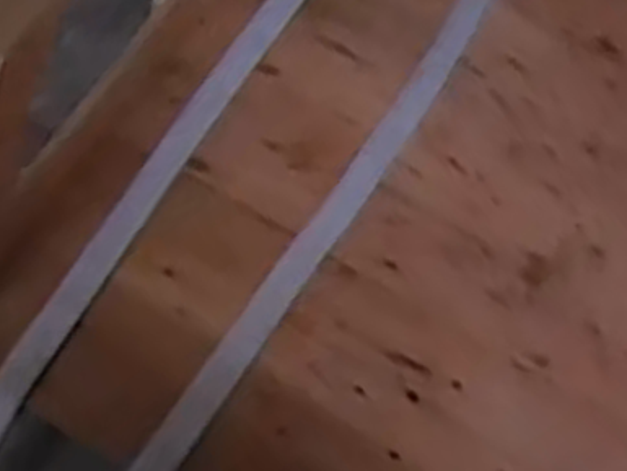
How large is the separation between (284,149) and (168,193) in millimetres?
140

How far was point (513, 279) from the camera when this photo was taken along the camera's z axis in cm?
138.7

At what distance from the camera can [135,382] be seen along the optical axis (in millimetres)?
1263

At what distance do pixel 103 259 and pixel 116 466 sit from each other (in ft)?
0.736

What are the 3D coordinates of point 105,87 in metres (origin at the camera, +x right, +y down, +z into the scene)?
(-0.237, -0.169, 1.414)

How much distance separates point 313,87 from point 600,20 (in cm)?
39.4

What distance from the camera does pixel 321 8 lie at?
152.1 centimetres

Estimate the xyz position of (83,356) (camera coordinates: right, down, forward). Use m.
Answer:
(-0.236, 0.124, 1.272)

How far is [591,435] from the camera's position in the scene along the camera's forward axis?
1.299 meters

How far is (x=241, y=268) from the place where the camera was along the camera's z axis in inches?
53.31

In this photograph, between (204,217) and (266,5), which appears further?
(266,5)

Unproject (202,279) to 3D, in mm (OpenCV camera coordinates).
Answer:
(-119, 47, 1341)

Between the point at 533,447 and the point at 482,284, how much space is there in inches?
7.63

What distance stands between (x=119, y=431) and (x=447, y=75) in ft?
1.921

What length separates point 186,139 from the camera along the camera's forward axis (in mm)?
1412

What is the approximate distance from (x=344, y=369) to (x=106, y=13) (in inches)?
24.79

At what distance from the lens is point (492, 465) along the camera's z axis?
126.7 centimetres

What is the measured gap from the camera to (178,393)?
1.265m

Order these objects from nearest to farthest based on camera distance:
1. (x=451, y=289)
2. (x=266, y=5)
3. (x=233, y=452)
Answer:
(x=233, y=452) < (x=451, y=289) < (x=266, y=5)

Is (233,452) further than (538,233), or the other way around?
(538,233)

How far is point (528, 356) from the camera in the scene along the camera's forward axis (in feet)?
4.394

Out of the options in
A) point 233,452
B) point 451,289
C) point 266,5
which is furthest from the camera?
point 266,5

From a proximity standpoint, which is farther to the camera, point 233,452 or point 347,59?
point 347,59
